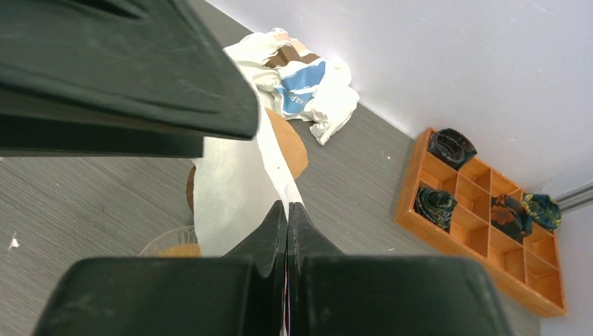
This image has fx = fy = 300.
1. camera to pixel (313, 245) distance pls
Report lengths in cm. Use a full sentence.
The camera sees pixel (313, 245) at a depth of 9.0 centimetres.
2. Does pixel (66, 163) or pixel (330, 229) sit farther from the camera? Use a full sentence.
Between pixel (66, 163) and pixel (330, 229), the object deeper in the scene is pixel (330, 229).
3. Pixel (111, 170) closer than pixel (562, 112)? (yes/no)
yes
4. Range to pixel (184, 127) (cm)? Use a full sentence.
Measured from the camera, pixel (184, 127) is 6.9 centimetres away.
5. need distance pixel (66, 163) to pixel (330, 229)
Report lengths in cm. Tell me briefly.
Straight-line distance, pixel (66, 163) to pixel (330, 229): 40.4 centimetres.
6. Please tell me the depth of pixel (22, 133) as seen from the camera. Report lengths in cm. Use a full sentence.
By my estimate, pixel (22, 133) is 9.0 centimetres from the camera.
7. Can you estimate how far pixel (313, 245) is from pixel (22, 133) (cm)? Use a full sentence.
distance from pixel (22, 133) to pixel (313, 245) is roughly 9.4 centimetres
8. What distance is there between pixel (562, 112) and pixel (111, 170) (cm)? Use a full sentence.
Pixel (111, 170) lies at a distance from pixel (562, 112) of about 80.3 centimetres.
